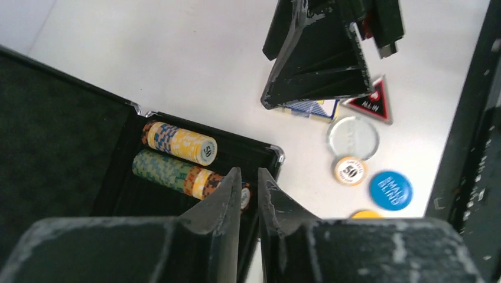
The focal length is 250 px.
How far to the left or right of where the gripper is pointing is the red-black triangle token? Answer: right 164 mm
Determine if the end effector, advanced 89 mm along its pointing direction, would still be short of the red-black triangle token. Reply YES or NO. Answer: YES
